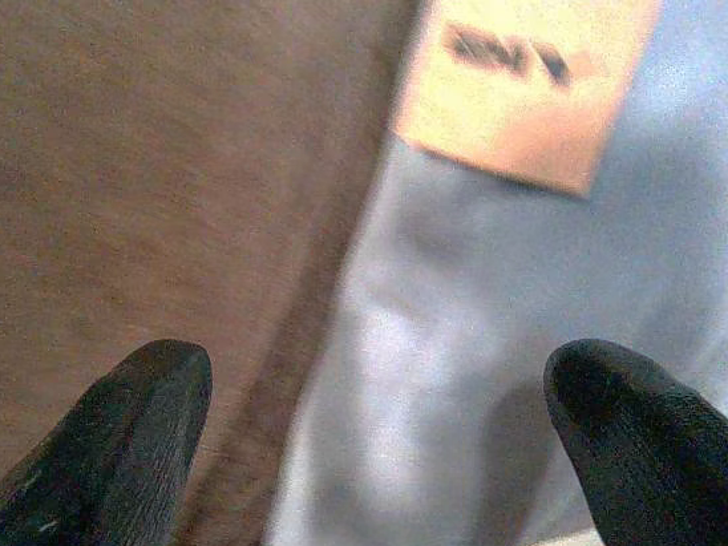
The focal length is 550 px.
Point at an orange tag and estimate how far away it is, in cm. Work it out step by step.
Location: (528, 87)
Opposite edges: (421, 34), (619, 100)
Span in the image = sqrt((619 - 421)^2 + (100 - 34)^2) = 209 px
Actual span: about 4.3 cm
Distance from the camera = focal length * actual span / span in the image = 550 * 4.3 / 209 = 11.3 cm
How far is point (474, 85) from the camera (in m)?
0.12
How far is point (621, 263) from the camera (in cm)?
11.3
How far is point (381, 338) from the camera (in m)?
0.14
